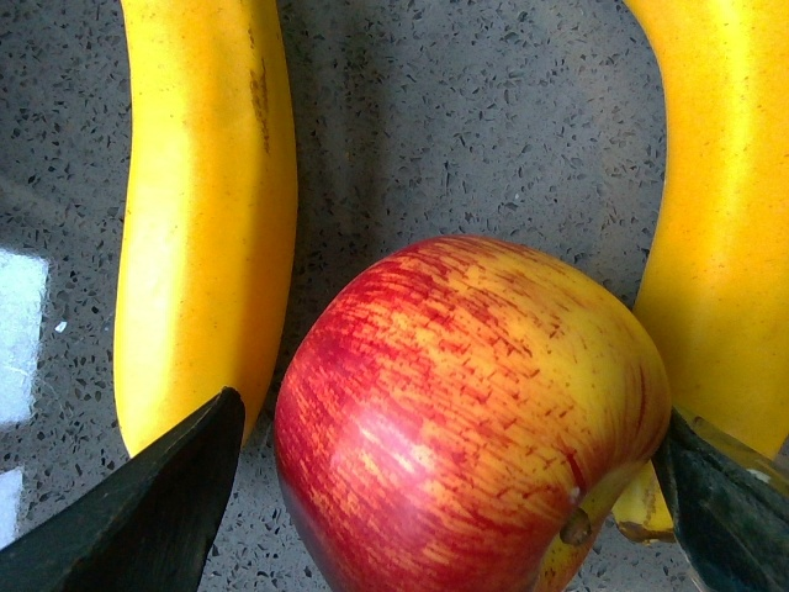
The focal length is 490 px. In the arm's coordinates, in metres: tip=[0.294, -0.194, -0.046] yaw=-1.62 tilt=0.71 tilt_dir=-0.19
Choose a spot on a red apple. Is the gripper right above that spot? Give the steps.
Red apple: pixel (469, 408)
Where the gripper would land: (437, 406)
Gap right in the picture ≈ -0.003 m
Gap up in the picture ≈ 0.000 m
Picture right, in the arm's axes = (cos(yaw), sin(yaw)) = (cos(-1.62), sin(-1.62)) = (-0.049, -0.999)
Picture up, in the arm's axes = (-sin(yaw), cos(yaw)) = (0.999, -0.049)
Move = gap right × picture right + gap up × picture up = -0.003 × (-0.049, -0.999) + 0.000 × (0.999, -0.049) = (0.000, 0.003) m
Target = tip + move = (0.294, -0.194) + (0.000, 0.003) = (0.294, -0.191) m
Length of the move = √(0.000² + 0.003²) = 0.003 m
Lined up (within 0.02 m)? 0.003 < 0.02, so yes
